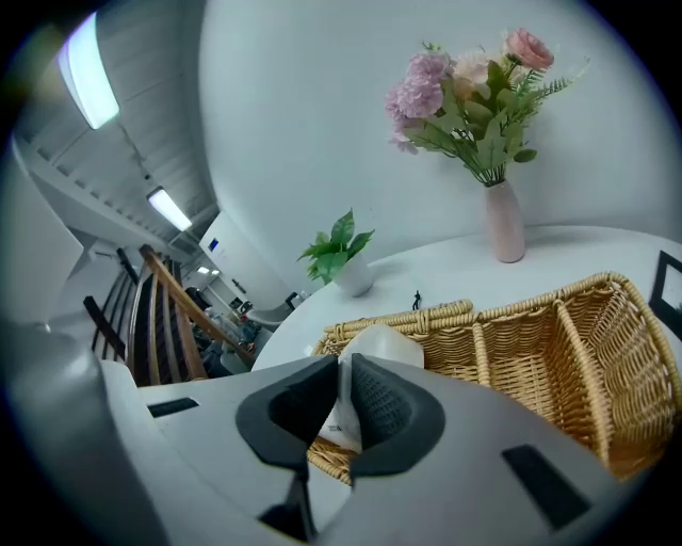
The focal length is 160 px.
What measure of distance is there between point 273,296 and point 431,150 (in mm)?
3058

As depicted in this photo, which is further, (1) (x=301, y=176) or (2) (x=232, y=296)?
(2) (x=232, y=296)

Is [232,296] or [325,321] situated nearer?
[325,321]

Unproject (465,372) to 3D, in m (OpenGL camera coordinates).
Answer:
(0.135, -0.108, -0.139)

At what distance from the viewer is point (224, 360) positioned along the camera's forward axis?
1529 mm

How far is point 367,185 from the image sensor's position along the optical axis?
0.40 metres

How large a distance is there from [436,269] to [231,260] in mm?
3094

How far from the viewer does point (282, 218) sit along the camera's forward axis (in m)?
0.86

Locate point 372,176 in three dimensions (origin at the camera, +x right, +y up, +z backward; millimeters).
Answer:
(72, 254, -369)

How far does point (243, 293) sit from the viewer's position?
111.34 inches

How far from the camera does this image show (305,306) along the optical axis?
588 millimetres

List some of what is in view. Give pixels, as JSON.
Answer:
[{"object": "tan woven wicker basket", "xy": [564, 320]}]

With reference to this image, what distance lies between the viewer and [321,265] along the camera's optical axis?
12.39 inches

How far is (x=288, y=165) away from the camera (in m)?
0.53

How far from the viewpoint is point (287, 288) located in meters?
2.72

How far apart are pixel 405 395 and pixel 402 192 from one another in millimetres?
404

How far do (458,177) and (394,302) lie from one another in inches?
11.15

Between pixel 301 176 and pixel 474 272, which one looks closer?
pixel 474 272
